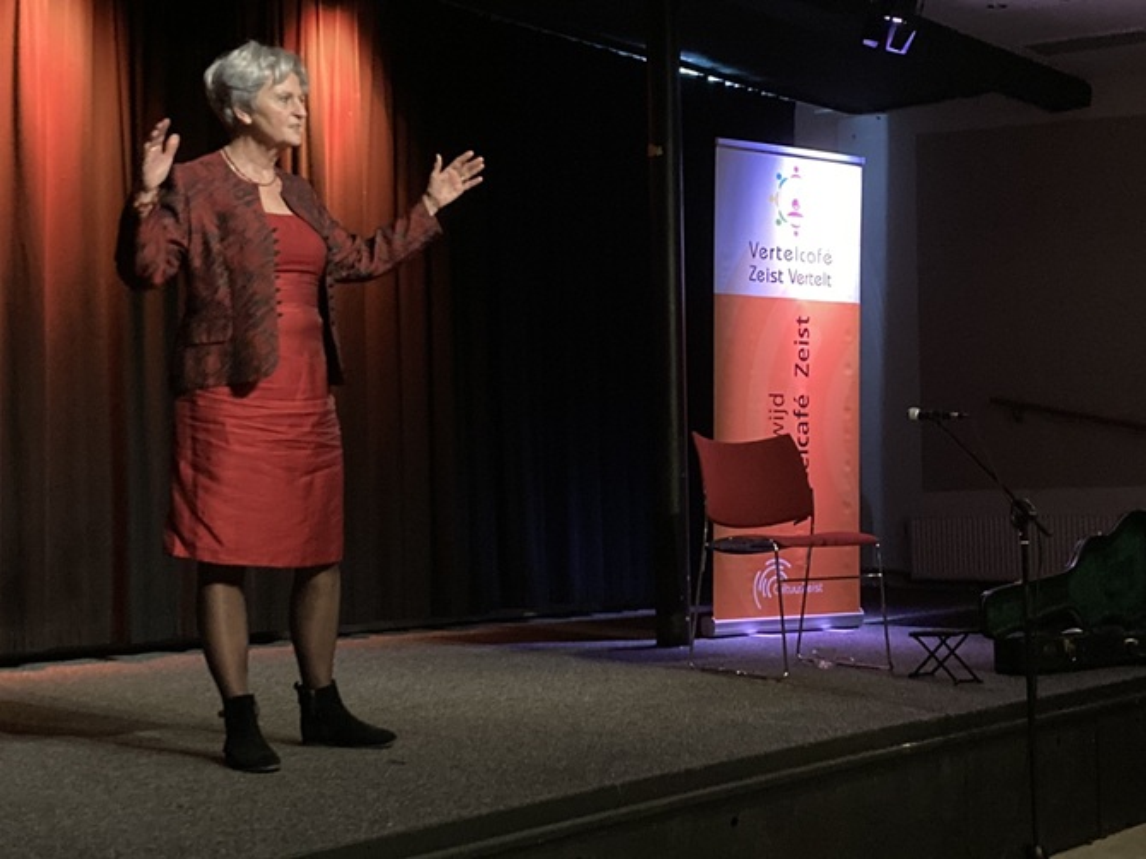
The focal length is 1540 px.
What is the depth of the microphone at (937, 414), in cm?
386.7
